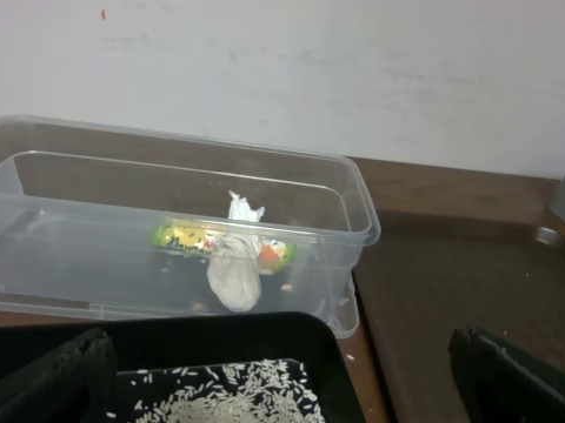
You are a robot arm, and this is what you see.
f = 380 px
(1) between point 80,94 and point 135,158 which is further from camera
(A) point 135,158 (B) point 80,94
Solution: B
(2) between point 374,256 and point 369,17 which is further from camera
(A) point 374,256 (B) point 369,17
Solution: B
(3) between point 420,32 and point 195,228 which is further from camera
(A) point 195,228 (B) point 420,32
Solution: B
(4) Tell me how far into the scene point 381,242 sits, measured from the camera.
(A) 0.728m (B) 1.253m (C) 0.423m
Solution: C
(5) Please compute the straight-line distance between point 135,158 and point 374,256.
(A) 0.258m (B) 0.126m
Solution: A
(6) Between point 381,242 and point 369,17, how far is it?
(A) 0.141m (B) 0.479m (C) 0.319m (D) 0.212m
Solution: C
